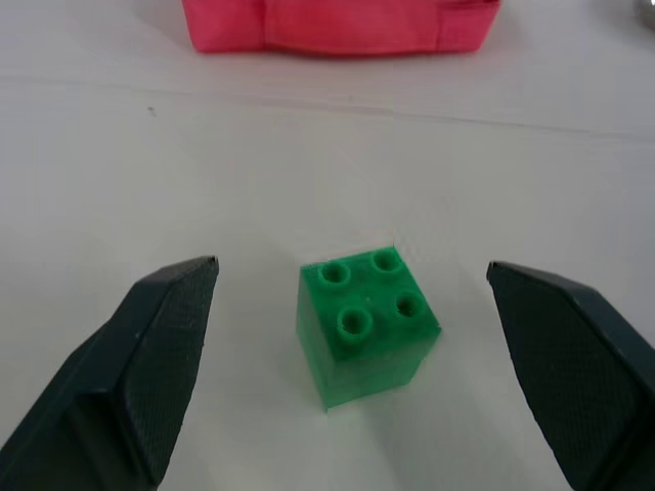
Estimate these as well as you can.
Depth of the spot at pixel x=303, y=391 minus depth of the green cube at x=362, y=326? Answer in centimeters. A rough figure will do.
Answer: 2cm
Depth of the spot at pixel x=337, y=300 minus depth of the spot at pixel x=616, y=474? Answer in centimeters. A rough figure will do.
Answer: 5cm
Depth of the spot at pixel x=219, y=18 minus depth of the spot at pixel x=266, y=391? Answer in centimeters. A rough figure will do.
Answer: 14cm
I want to know how far the spot at pixel x=401, y=396 is from the camera. Answer in centimeters. A rough figure will do.
Answer: 13cm
What's the camera's distance to the spot at pixel x=303, y=360? Answer in centimeters. A rough figure will do.
Answer: 13cm
Can you estimate how far the spot at pixel x=303, y=391 is from the green cube at x=362, y=326? Answer in centimeters. A rough figure will do.
Answer: 4cm
Any idea how far the spot at pixel x=303, y=360 is from the spot at pixel x=401, y=396? Answer in centimeters. A rough figure will do.
Answer: 3cm
